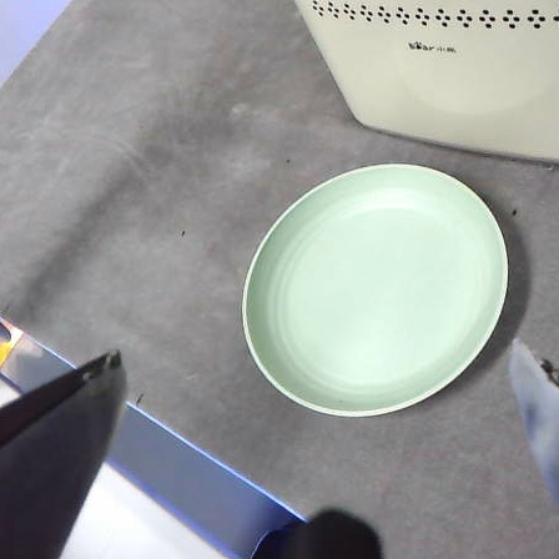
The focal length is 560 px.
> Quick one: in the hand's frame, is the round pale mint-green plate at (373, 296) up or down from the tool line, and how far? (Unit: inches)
4.1 inches down
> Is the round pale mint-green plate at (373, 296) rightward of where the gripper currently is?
yes
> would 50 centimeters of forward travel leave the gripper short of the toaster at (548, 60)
no
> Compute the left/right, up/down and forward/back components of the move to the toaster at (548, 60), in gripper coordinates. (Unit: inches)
4.9 inches right, 2.4 inches up, 8.6 inches forward
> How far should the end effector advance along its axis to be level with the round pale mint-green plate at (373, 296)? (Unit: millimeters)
approx. 261 millimeters
